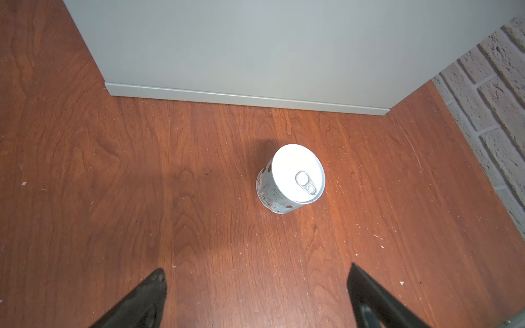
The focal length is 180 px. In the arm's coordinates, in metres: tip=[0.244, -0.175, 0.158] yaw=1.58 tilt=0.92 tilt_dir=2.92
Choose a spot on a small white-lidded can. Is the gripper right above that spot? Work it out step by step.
Small white-lidded can: at (290, 180)
Where the gripper would land: (219, 267)
Error right in the image ≈ 0.071 m
Error up in the image ≈ 0.091 m
Image right, in the arm's axes = (cos(yaw), sin(yaw)) = (cos(1.58), sin(1.58)) = (-0.009, 1.000)
Image up, in the arm's axes = (-sin(yaw), cos(yaw)) = (-1.000, -0.009)
Move = error right * image right + error up * image up = 0.071 * (-0.009, 1.000) + 0.091 * (-1.000, -0.009) = (-0.092, 0.070) m
New position = tip + move = (0.244, -0.175) + (-0.092, 0.070) = (0.152, -0.105) m
Length of the move = sqrt((-0.092)^2 + 0.070^2) = 0.116 m
Lined up (within 0.02 m)? 0.116 >= 0.02, so no
